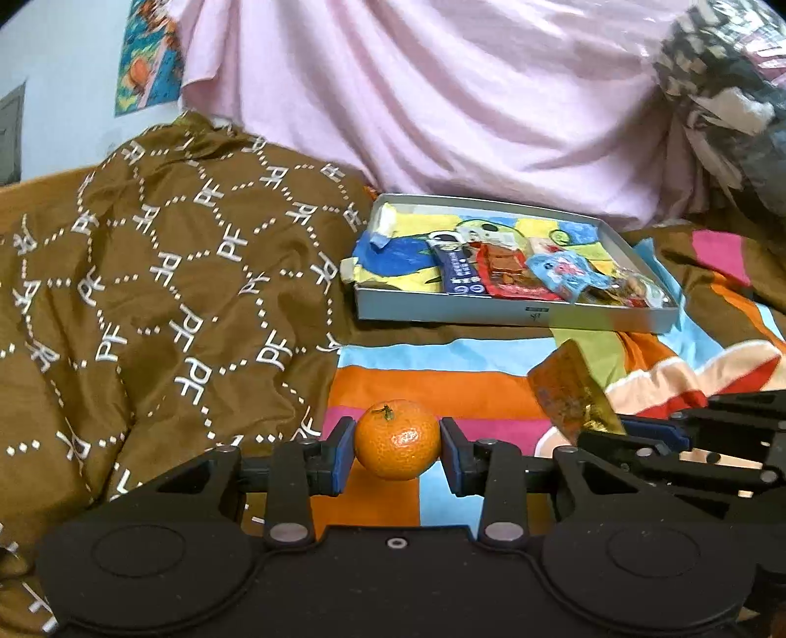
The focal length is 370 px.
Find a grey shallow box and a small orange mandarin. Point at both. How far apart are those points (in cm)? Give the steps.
Grey shallow box: at (516, 314), depth ~ 32.3 cm
Small orange mandarin: at (397, 438), depth ~ 13.1 cm
Gap in the image plane ~ 12.3 cm
Depth gap = 32.3 - 13.1 = 19.2 cm
Distance = sqrt(gap in the image plane**2 + depth gap**2) = sqrt(12.3**2 + 19.2**2) = 22.8 cm
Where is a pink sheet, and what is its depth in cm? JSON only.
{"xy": [465, 98], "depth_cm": 46.8}
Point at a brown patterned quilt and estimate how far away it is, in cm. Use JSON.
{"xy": [162, 294], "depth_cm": 26.2}
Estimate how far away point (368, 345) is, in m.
0.344
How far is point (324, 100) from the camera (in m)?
0.456
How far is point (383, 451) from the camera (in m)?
0.130
